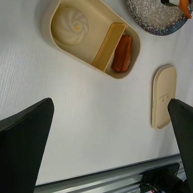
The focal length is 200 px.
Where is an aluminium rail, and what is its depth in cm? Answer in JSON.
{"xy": [103, 182], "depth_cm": 48.7}
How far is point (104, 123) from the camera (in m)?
0.442
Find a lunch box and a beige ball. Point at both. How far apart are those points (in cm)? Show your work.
Lunch box: at (98, 14), depth ≈ 36.0 cm
Beige ball: at (70, 26), depth ≈ 29.6 cm
Gap in the image plane ≈ 5.4 cm
Depth gap = 36.0 − 29.6 = 6.4 cm
Distance = √(gap in the image plane² + depth gap²) = √(5.4² + 6.4²) = 8.4 cm
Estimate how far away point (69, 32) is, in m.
0.299
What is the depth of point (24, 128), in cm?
9.9
